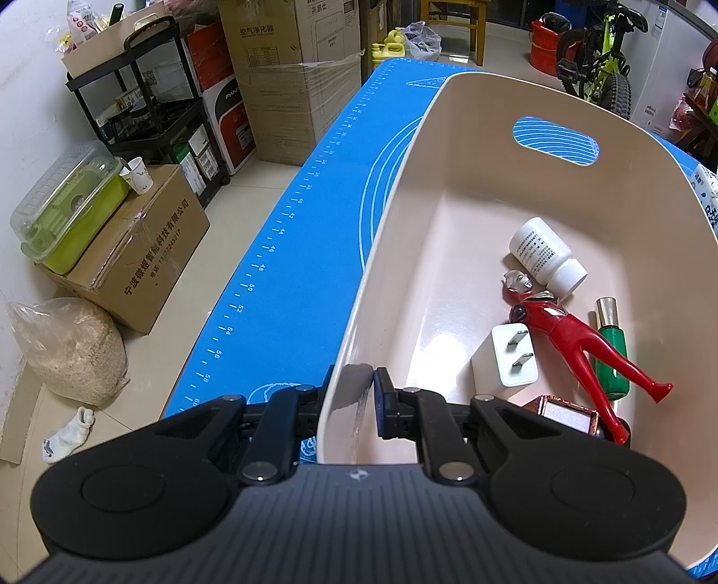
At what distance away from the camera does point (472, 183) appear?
10.75 inches

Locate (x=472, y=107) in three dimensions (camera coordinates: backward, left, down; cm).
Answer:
(-22.1, -8.4, -14.5)

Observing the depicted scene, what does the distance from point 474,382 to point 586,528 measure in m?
0.170

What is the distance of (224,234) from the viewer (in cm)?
86.2

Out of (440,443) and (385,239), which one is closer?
(440,443)

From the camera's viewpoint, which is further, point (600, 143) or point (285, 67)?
point (285, 67)

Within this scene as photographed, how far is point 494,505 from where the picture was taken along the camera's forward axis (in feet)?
0.148

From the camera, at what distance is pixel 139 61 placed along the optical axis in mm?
621

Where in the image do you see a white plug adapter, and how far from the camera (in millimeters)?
(514, 355), 159 millimeters

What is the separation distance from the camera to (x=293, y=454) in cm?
6.9

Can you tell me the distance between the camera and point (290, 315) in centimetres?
23.4

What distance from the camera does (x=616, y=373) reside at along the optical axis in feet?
0.557

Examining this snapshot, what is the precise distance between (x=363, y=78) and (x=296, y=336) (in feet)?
3.835

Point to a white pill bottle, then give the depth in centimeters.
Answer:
(545, 256), 21.2 centimeters

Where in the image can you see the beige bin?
[386,252]

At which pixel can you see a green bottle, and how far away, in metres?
(613, 382), 0.169 metres

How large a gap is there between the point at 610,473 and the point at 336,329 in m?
0.195

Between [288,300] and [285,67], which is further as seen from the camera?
[285,67]

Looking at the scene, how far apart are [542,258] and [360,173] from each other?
7.45 inches

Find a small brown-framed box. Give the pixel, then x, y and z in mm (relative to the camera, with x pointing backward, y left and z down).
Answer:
[568, 413], at (-148, -110, 64)

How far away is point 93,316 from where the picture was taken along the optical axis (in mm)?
594

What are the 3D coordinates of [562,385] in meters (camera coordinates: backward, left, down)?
(-0.194, -0.136, 0.061)
